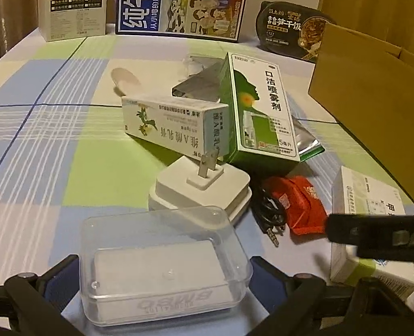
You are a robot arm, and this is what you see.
The spot at (243, 195) has a depth from the camera of 218 millimetres.
Of the spot at (224, 36) and the spot at (278, 192), the more remote from the camera is the spot at (224, 36).
Between the spot at (256, 121) and the spot at (39, 129), the one more in the foreground is the spot at (256, 121).
The distance of the spot at (278, 192) from the spot at (251, 2) is about 1201 millimetres.
